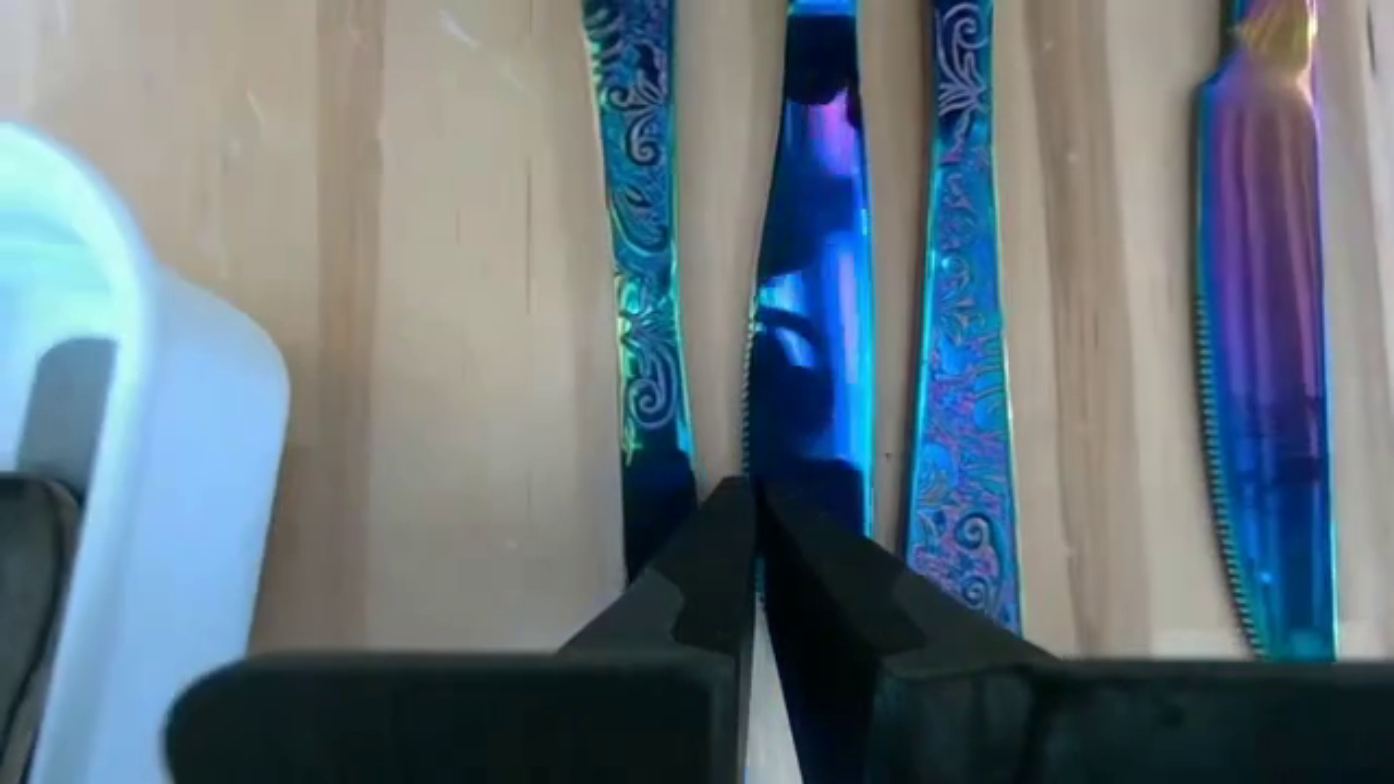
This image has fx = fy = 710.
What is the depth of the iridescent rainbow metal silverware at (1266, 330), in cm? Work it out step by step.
Physical size ≈ 2.1 cm
Endpoints: (1199, 333), (1323, 328)
Size in pixels = √((1323 − 1199)² + (333 − 328)²) = 124 px
Depth = focal length × physical size / size in pixels = 710 × 2.1 / 124 = 12.0 cm
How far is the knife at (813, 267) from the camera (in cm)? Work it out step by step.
Physical size ≈ 1.7 cm
Endpoints: (759, 267), (870, 267)
Size in pixels = 870 − 759 = 111 px
Depth = focal length × physical size / size in pixels = 710 × 1.7 / 111 = 10.9 cm
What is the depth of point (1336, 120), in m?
0.118
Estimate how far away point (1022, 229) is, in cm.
11.5
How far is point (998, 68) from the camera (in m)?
0.117
